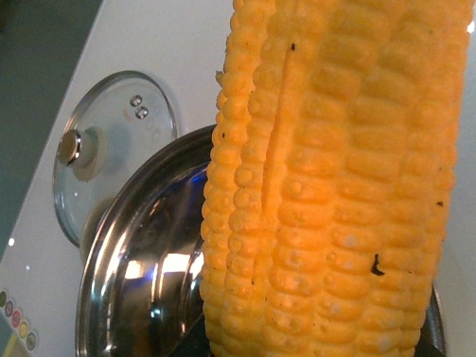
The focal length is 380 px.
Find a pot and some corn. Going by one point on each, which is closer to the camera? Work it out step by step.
Pot: at (114, 271), depth: about 25.2 cm
Corn: at (331, 213), depth: about 6.0 cm
Comparison: 6.0 < 25.2
Answer: corn
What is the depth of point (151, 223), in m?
0.256
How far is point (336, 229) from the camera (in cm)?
6.0
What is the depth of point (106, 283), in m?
0.250
